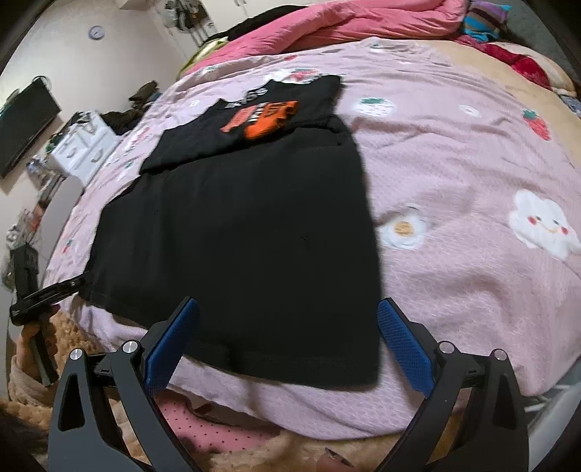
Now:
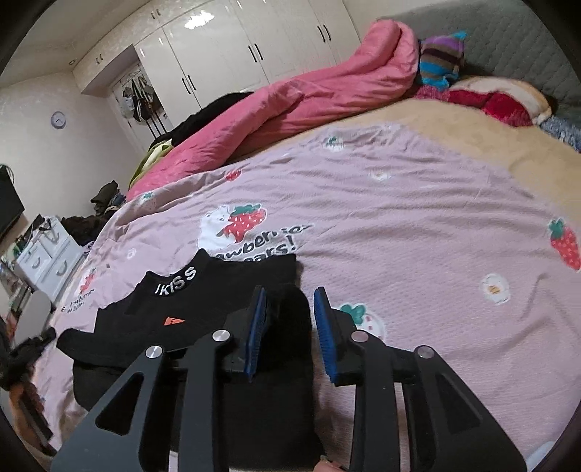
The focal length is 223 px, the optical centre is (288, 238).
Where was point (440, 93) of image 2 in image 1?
[478, 43]
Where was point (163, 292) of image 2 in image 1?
[235, 105]
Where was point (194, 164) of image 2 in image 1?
[255, 49]
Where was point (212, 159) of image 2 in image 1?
[271, 48]
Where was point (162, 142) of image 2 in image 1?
[216, 39]
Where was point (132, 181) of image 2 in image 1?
[182, 71]
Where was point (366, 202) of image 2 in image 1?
[392, 69]
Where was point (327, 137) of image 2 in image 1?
[371, 43]
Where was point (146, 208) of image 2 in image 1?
[208, 77]
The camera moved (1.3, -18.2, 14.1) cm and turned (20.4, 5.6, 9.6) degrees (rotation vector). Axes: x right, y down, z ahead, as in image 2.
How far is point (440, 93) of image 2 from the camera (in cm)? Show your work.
In image 1: (478, 43)
Lens distortion: too large to triangulate
Depth: about 62.8 cm
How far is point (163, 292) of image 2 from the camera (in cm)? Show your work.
In image 1: (235, 105)
Lens distortion: too large to triangulate
Depth: about 30.4 cm
